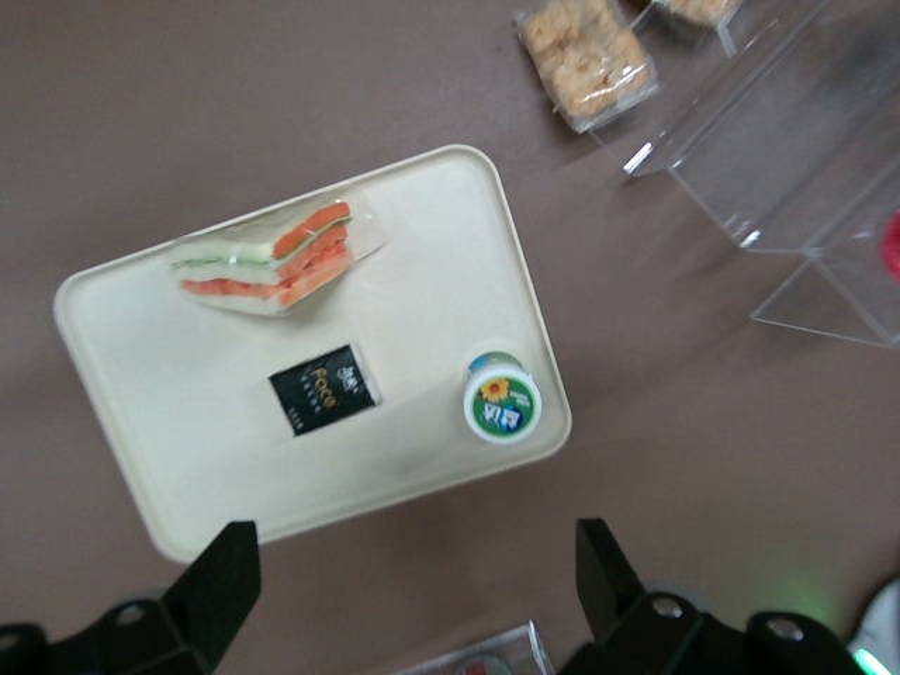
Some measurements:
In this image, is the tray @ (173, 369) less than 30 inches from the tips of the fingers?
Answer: Yes.
